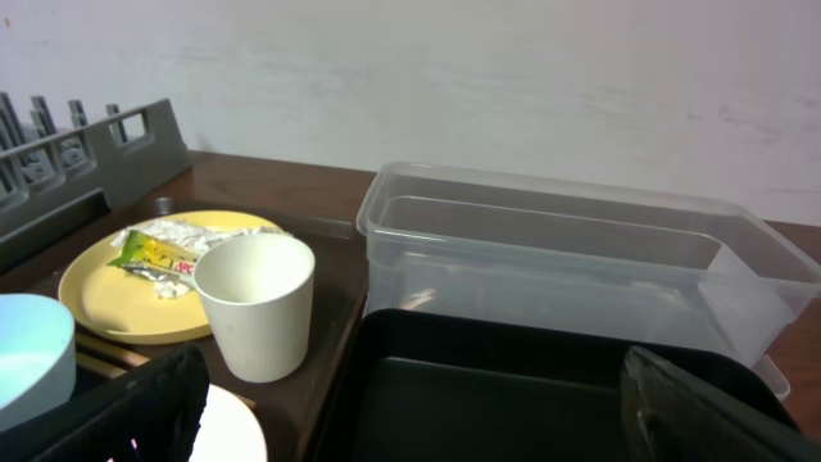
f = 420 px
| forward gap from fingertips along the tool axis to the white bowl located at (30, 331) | 6.0 inches |
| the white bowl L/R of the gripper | left |
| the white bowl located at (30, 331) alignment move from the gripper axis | left by 10.2 inches, down by 4.3 inches |
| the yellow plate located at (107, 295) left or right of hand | left |
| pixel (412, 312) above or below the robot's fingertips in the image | above |
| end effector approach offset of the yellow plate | 8.6 inches |
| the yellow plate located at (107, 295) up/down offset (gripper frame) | down by 4.9 inches |
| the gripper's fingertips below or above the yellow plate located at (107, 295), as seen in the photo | below |
